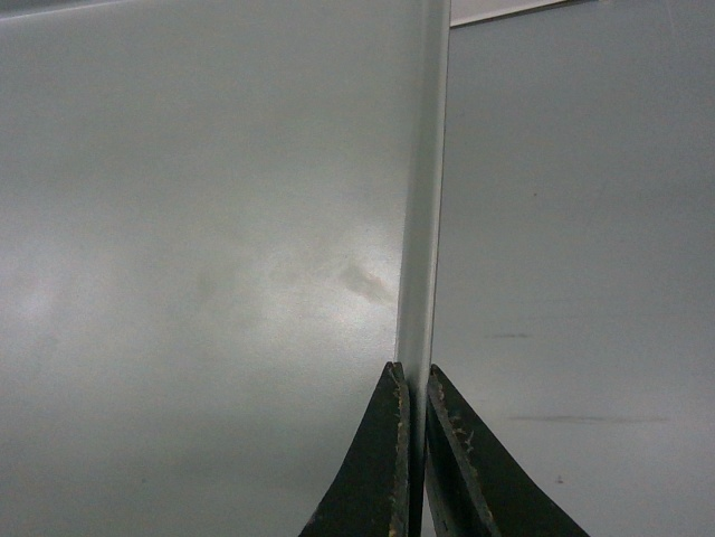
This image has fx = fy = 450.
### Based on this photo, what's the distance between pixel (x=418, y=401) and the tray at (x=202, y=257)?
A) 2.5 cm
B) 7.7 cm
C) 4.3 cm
B)

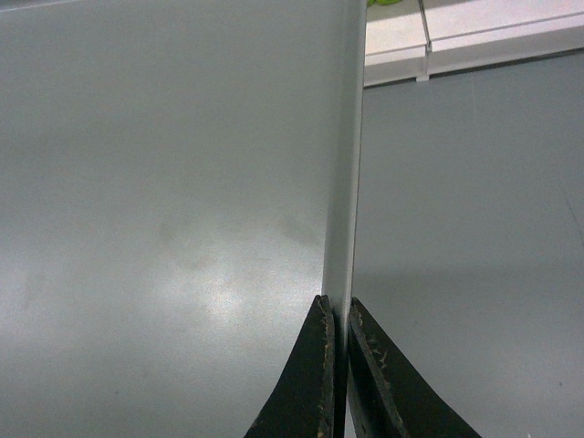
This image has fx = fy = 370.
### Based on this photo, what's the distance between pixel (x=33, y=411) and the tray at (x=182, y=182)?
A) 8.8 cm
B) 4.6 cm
A)

